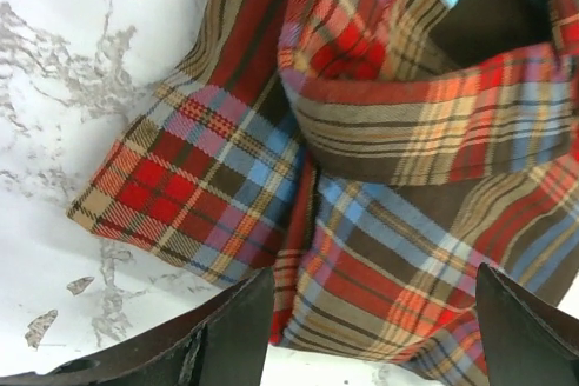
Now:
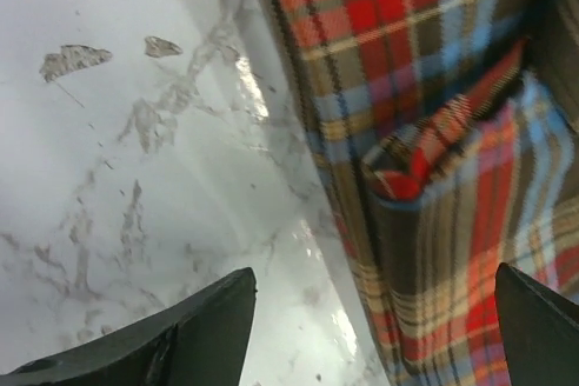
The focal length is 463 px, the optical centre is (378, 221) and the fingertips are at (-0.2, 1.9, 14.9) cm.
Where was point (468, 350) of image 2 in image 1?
[448, 331]
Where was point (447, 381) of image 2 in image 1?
[440, 360]
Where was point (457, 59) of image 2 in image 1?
[265, 172]
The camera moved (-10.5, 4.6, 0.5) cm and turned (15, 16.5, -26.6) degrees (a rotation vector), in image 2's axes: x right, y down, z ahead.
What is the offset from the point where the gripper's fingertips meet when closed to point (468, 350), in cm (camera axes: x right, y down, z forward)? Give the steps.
Same point in image 1: (448, 331)
Lens distortion: small
Without the rotation = (448, 331) rotated by (-15, -16.5, 26.6) degrees = (223, 460)
Parallax in x = 223 - 468 = -245 px
Pixels from centre = 223 - 378 = -155 px
Depth = (focal length * move right - pixels from centre * move ahead) / parallax = (463 * (-10.5) - (-155) * 0.5) / (-245) = (-4861.5 - (-77.5)) / (-245) = -4784 / (-245) = 19.5 cm
Right of the camera = (x - centre x) * depth / focal length = (468 - 378) * 19.5 / 463 = 3.8 cm
Down from the camera = (y - centre y) * depth / focal length = (350 - 221) * 19.5 / 463 = 5.4 cm
Offset = (right, down, depth) - fingertips = (3.8, 5.4, 19.5) - (-0.2, 1.9, 14.9) = (4.0, 3.5, 4.6) cm
If I closed now, would that point be between the fingertips? no
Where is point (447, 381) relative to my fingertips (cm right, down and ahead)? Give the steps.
Same point in image 1: (440, 360)
Lens distortion: small
Without the rotation = (440, 360) rotated by (-15, -16.5, 26.6) degrees = (198, 492)
Parallax in x = 198 - 447 = -249 px
Pixels from centre = 198 - 378 = -180 px
Depth = (focal length * move right - pixels from centre * move ahead) / parallax = (463 * (-10.5) - (-180) * 0.5) / (-249) = (-4861.5 - (-90)) / (-249) = -4771.5 / (-249) = 19.2 cm
Right of the camera = (x - centre x) * depth / focal length = (447 - 378) * 19.2 / 463 = 2.9 cm
Down from the camera = (y - centre y) * depth / focal length = (381 - 221) * 19.2 / 463 = 6.6 cm
Offset = (right, down, depth) - fingertips = (2.9, 6.6, 19.2) - (-0.2, 1.9, 14.9) = (3.1, 4.7, 4.3) cm
If I closed now, would that point be between the fingertips? no
